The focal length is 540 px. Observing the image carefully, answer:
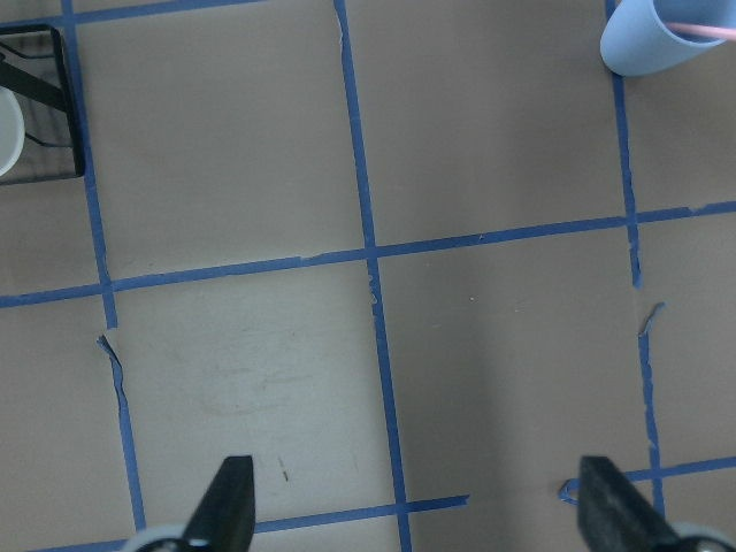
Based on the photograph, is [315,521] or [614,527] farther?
[315,521]

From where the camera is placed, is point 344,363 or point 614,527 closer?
point 614,527

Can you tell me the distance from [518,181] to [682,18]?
0.19 meters

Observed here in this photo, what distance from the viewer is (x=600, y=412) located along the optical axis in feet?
1.63

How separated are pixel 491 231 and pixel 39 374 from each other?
42.4 centimetres

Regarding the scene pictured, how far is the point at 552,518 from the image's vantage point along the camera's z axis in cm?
50.5

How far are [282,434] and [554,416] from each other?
251mm

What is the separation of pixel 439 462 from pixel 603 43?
398 mm

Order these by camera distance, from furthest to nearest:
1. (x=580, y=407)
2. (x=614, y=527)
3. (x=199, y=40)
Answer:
1. (x=580, y=407)
2. (x=199, y=40)
3. (x=614, y=527)

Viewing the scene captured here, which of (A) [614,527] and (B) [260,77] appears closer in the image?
(A) [614,527]

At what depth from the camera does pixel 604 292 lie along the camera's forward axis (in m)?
0.49

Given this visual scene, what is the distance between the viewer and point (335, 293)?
1.581 feet

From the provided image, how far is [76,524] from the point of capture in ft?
1.62

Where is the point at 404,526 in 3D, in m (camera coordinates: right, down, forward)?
(0.024, 0.234, 0.502)

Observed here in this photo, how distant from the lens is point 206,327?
0.48m

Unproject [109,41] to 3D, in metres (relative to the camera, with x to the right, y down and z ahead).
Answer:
(-0.228, -0.199, 0.457)

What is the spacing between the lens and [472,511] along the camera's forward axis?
0.50 m

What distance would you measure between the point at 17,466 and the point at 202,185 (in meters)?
0.31

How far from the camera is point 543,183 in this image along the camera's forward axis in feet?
1.56

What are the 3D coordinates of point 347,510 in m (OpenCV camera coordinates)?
(-0.028, 0.218, 0.499)

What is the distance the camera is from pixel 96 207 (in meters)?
0.47

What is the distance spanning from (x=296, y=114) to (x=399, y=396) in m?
0.27

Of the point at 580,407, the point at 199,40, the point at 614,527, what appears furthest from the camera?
the point at 580,407
